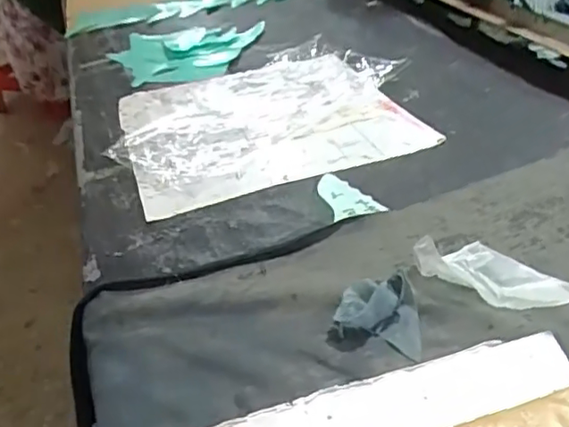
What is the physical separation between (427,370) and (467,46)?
511 millimetres

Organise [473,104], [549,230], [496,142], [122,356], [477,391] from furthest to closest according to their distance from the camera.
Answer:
[473,104] > [496,142] > [549,230] > [122,356] > [477,391]

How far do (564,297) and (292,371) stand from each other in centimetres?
21.1

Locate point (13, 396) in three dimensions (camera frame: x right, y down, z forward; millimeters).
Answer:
(-593, 400, 1286)

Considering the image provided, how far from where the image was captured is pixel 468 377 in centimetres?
39.2

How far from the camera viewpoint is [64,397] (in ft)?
4.110

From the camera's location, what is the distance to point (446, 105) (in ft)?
2.293

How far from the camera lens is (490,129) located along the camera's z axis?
0.645 m

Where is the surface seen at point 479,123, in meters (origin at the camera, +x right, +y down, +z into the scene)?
(0.220, -0.101, 0.662)

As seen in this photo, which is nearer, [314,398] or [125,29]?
[314,398]

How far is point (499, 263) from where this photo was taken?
468mm

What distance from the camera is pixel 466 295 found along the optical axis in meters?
0.453

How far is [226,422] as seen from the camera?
378 mm

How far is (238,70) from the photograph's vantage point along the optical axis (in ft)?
2.710

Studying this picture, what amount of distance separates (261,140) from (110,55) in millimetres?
461

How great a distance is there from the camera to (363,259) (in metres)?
0.488

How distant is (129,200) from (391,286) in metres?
0.301

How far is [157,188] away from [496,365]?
1.229 feet

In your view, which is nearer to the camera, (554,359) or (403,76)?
(554,359)

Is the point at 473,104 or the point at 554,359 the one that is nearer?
the point at 554,359

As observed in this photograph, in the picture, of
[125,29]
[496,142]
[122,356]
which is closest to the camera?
[122,356]

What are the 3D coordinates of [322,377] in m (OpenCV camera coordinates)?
(0.026, 0.112, 0.402)

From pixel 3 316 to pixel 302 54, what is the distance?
3.735ft
